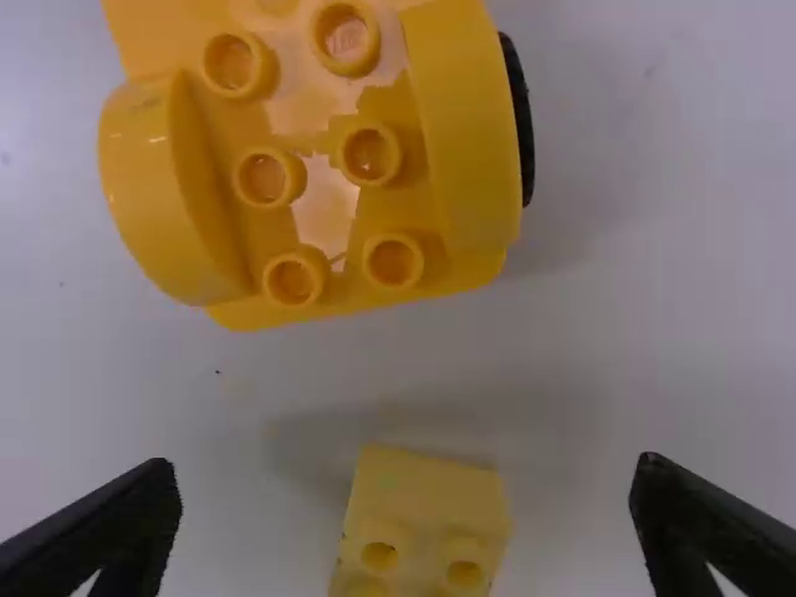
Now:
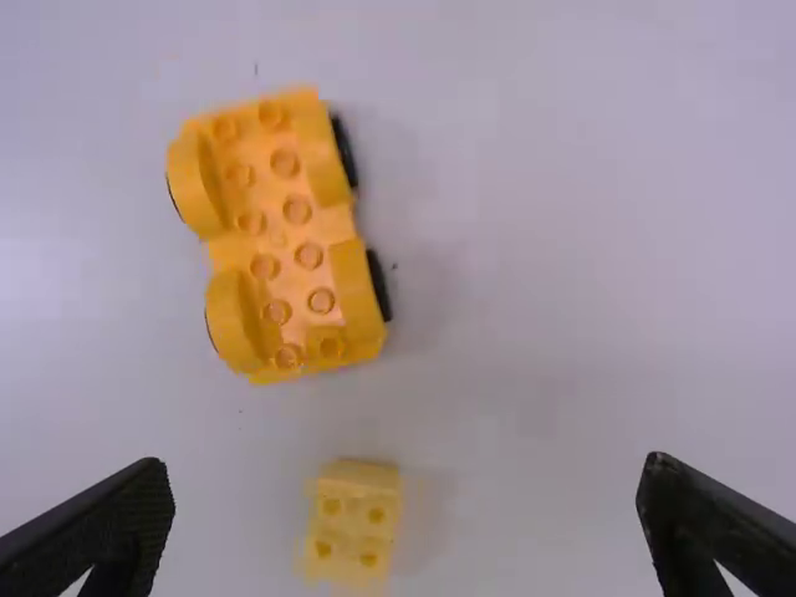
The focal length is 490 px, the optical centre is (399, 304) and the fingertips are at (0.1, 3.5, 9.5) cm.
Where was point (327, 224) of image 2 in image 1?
out of view
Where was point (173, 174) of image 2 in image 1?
out of view
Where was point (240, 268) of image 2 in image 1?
[184, 63]
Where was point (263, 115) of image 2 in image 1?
out of view
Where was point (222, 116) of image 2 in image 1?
out of view
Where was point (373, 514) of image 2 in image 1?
[455, 566]
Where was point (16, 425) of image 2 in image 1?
out of view
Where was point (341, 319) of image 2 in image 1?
[420, 196]
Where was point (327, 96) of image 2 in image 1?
out of view
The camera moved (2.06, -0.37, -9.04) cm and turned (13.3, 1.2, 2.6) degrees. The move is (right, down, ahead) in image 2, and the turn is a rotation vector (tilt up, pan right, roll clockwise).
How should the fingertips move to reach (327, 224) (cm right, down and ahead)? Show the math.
Same point in image 1: out of view, so can't triangulate
Depth by eye ≈ 16.2 cm
Right of the camera = (x - centre x) * depth / focal length = (327 - 399) * 16.2 / 490 = -2.4 cm
Down from the camera = (y - centre y) * depth / focal length = (224 - 304) * 16.2 / 490 = -2.6 cm
Offset = (right, down, depth) - fingertips = (-2.4, -2.6, 16.2) - (0.1, 3.5, 9.5) = (-2.5, -6.1, 6.7) cm
Is that point where the fingertips would close? no
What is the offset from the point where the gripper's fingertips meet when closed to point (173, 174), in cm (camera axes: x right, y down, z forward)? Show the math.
Same point in image 1: out of view, so can't triangulate
Depth by eye ≈ 15.1 cm
Right of the camera = (x - centre x) * depth / focal length = (173 - 399) * 15.1 / 490 = -7.0 cm
Down from the camera = (y - centre y) * depth / focal length = (174 - 304) * 15.1 / 490 = -4.0 cm
Offset = (right, down, depth) - fingertips = (-7.0, -4.0, 15.1) - (0.1, 3.5, 9.5) = (-7.1, -7.5, 5.6) cm
Is that point where the fingertips would close? no
